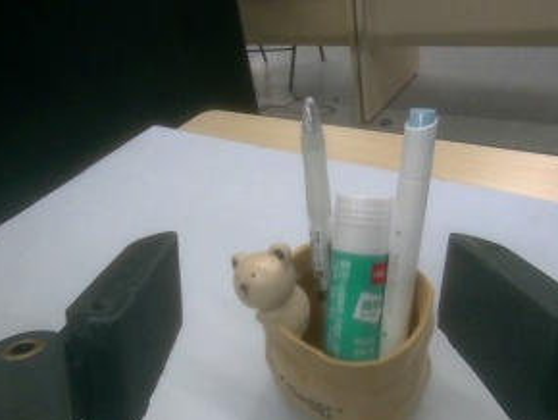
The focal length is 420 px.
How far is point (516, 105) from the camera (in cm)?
176.0
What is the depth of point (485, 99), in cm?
184.6
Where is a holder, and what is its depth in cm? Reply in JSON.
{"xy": [345, 395], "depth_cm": 17.8}
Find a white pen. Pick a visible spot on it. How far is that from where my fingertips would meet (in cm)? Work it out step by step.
Where the fingertips would meet: at (305, 255), depth ≈ 11.2 cm
White pen: at (410, 222), depth ≈ 17.4 cm
Ahead = object depth − fingertip depth = 17.4 − 11.2 = 6.2 cm
Right of the fingertips ≈ 4.9 cm
Down from the fingertips ≈ -1.0 cm
Straight-line distance = √(ahead² + right² + down²) = √(6.2² + 4.9² + (-1.0)²) = 8.0 cm
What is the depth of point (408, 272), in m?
0.178
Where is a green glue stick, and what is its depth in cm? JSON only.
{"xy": [358, 297], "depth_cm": 18.3}
